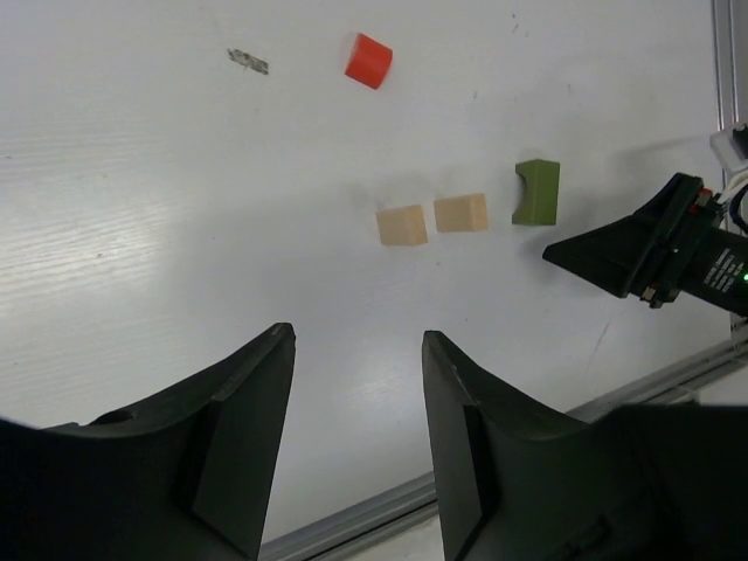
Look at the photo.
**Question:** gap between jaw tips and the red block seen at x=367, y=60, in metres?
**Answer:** My estimate: 0.295 metres.

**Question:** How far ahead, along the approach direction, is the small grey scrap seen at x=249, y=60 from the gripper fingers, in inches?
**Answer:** 10.7 inches from the fingertips.

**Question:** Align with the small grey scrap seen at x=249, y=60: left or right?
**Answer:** Left!

